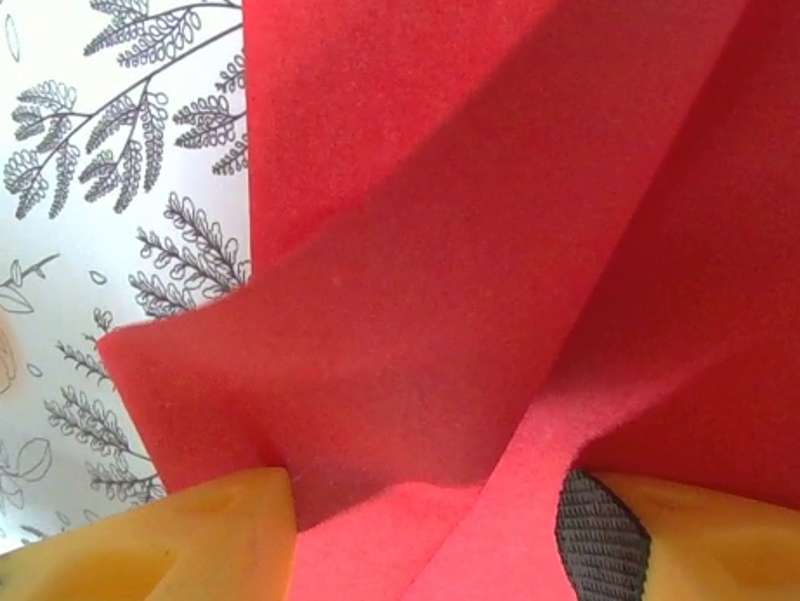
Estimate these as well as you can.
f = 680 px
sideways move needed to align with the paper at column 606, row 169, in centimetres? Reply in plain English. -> Lining my fingers up with the paper at column 606, row 169 takes a sideways move of 1.6 cm right.
